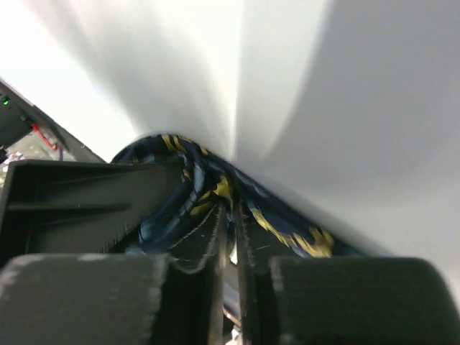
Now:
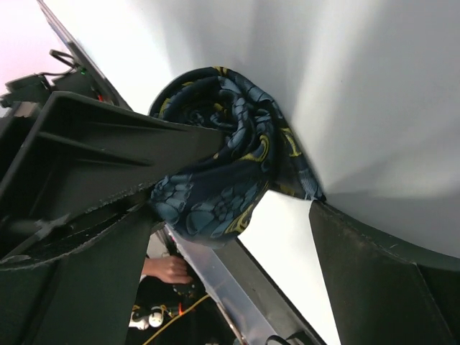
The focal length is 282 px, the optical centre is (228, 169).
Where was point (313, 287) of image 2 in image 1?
hidden
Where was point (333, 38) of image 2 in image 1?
[257, 65]
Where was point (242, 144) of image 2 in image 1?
moved
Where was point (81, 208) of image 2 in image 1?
moved
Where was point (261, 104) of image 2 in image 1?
moved
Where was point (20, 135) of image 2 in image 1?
moved
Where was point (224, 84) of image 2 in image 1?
moved
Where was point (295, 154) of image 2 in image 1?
moved
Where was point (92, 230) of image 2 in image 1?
on the gripper
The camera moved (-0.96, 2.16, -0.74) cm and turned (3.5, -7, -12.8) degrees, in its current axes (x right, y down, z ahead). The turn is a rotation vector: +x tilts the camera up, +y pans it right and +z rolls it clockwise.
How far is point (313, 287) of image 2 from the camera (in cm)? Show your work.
Same point in image 1: hidden, so can't triangulate
Depth ≈ 21.0 cm
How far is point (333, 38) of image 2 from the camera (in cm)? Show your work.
Same point in image 1: (257, 65)
Lens distortion: small
Corrected for the turn = (257, 65) rotated by (-3.5, 7, 12.8) degrees = (312, 95)
Disparity in y = 95 − 38 = 57 px
Pixels from centre = 95 − 169 = -74 px
Depth = (focal length × move down − pixels from centre × move ahead) / disparity = (282 × 2.16 − (-74) × (-0.74)) / 57 = (609.12 − 54.76) / 57 = 554.36 / 57 = 9.7 cm
